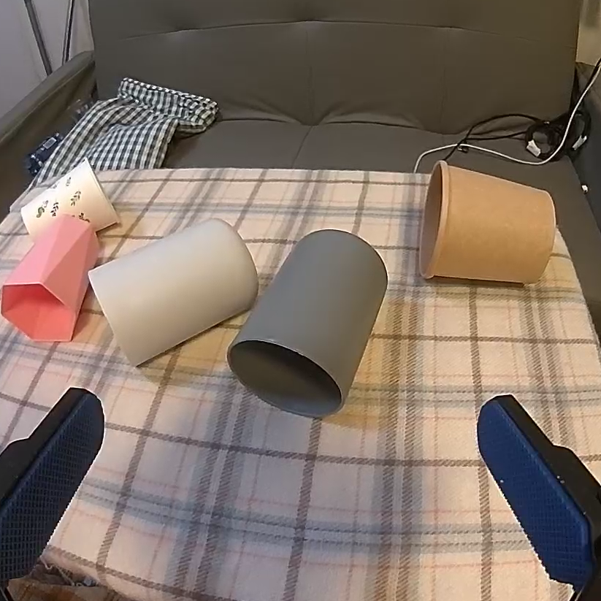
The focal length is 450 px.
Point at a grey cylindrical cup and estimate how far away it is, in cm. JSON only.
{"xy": [299, 348], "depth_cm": 22.2}
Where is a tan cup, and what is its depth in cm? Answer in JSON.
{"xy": [485, 226], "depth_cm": 28.5}
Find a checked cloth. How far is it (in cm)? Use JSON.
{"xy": [364, 523], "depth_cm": 21.2}
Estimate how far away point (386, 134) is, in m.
0.912
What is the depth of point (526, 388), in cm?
26.1
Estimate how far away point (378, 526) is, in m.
0.209
